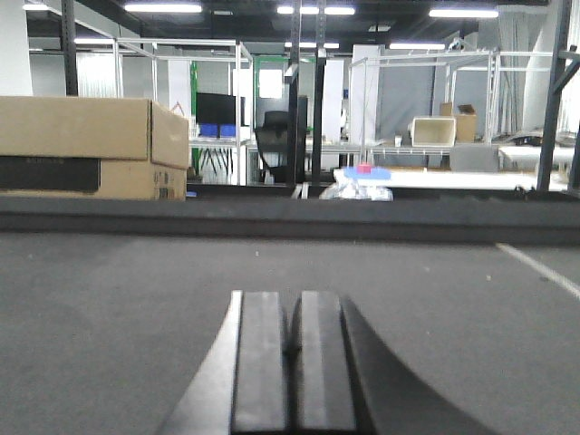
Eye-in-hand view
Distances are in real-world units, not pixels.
From the spot at (142, 244) to the spot at (83, 273) it is 6.7 in.
The depth of the spot at (83, 273) is 28.0 in.
The spot at (410, 328) appears at a camera distance of 21.0 in.
Given the spot at (43, 121) and the spot at (397, 398), the farther one from the lens is the spot at (43, 121).
The distance from the spot at (497, 420) to the spot at (43, 121) is 37.7 in.
